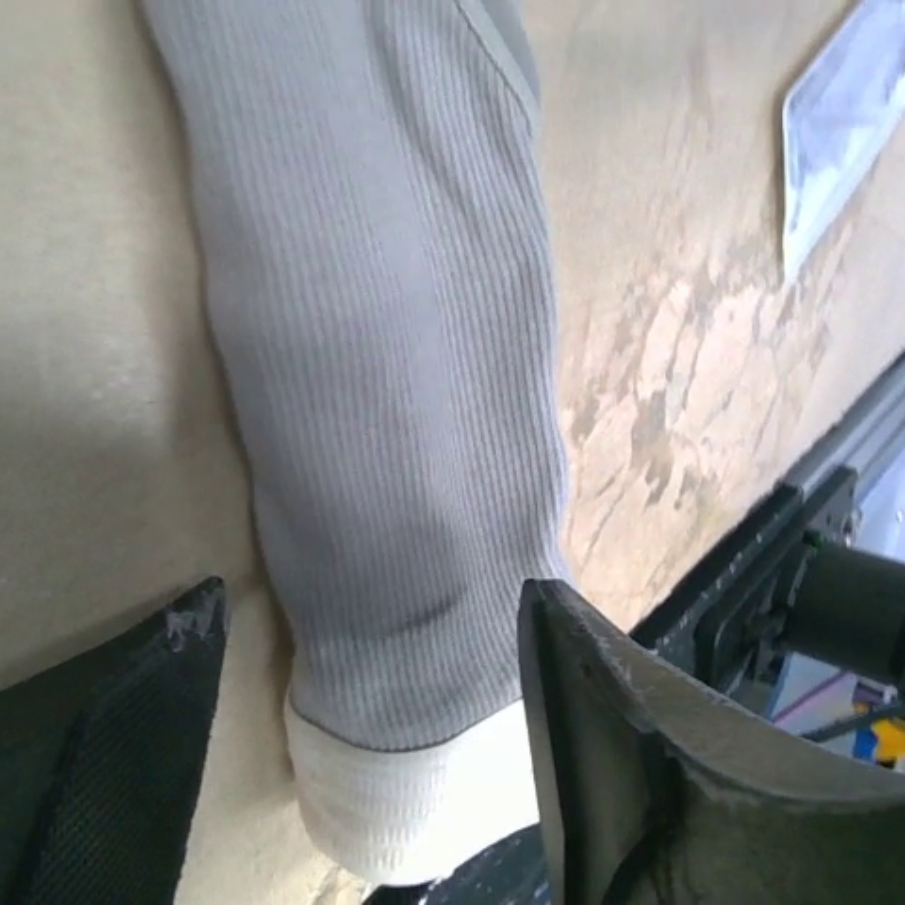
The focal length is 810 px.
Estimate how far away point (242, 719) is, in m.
0.169
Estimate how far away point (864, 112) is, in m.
0.358
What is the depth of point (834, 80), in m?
0.321
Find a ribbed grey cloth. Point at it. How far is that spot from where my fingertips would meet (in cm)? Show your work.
Where the fingertips would meet: at (389, 597), depth ≈ 14.8 cm
Ribbed grey cloth: at (357, 98), depth ≈ 12.8 cm
Ahead = object depth − fingertip depth = 12.8 − 14.8 = -2.0 cm
Right of the fingertips ≈ -0.4 cm
Down from the fingertips ≈ -8.2 cm
Total distance = √(ahead² + right² + down²) = √((-2.0)² + (-0.4)² + (-8.2)²) = 8.4 cm
